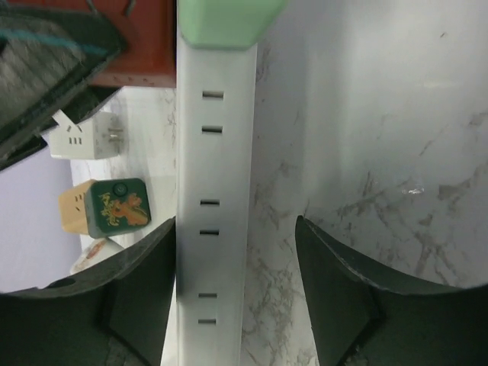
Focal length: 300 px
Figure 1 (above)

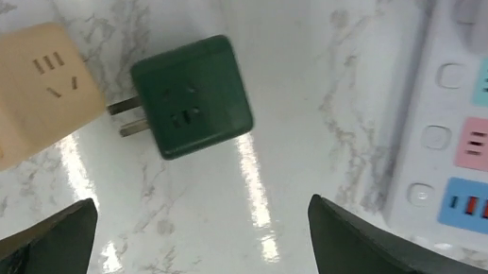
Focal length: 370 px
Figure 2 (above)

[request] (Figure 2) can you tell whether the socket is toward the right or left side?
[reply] right
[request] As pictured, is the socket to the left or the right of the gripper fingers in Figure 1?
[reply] left
